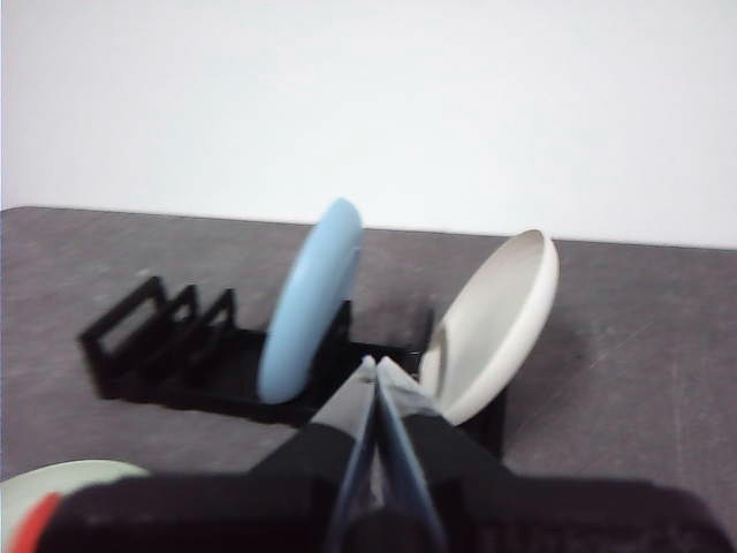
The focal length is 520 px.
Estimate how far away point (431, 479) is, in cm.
7.8
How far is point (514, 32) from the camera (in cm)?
67.1
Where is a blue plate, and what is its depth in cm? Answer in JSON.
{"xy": [318, 285], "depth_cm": 38.0}
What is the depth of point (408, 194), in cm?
80.6
